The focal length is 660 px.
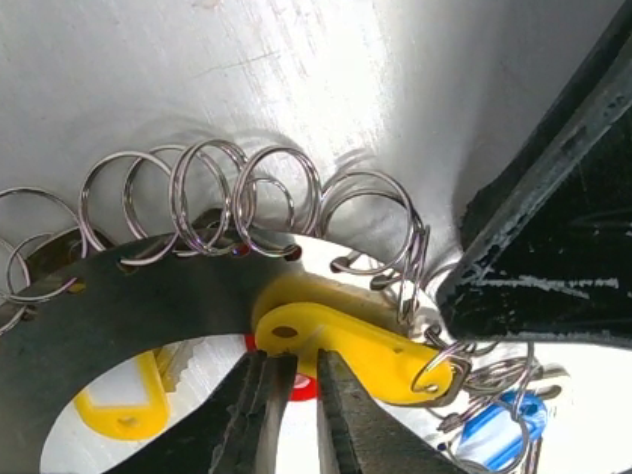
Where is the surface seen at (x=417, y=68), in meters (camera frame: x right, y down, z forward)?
(0.020, -0.034, 0.135)

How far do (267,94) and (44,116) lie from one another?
0.04 meters

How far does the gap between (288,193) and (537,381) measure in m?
0.10

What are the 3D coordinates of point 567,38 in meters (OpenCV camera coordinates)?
(0.052, -0.041, 0.139)

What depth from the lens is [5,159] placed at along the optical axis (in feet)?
0.41

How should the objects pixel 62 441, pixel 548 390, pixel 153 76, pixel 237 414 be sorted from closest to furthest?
1. pixel 237 414
2. pixel 153 76
3. pixel 62 441
4. pixel 548 390

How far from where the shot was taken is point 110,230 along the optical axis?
13.6 centimetres

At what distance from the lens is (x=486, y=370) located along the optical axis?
0.18 metres

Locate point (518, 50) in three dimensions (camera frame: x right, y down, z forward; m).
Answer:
(0.041, -0.038, 0.138)

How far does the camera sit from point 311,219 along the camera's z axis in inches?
5.71

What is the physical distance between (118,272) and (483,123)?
0.08 meters

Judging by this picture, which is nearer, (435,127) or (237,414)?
(237,414)

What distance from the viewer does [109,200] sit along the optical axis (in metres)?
0.13

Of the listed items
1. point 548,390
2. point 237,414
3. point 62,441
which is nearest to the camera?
point 237,414

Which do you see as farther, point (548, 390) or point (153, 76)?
point (548, 390)

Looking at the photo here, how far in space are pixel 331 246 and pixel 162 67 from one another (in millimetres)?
50

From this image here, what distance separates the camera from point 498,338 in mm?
132

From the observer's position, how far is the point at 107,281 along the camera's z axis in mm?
135

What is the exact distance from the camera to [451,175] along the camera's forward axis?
14.9 cm

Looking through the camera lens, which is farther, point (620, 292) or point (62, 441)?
point (62, 441)

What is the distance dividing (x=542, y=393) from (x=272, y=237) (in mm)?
100

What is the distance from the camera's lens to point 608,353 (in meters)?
0.19

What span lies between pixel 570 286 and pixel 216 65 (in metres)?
0.08
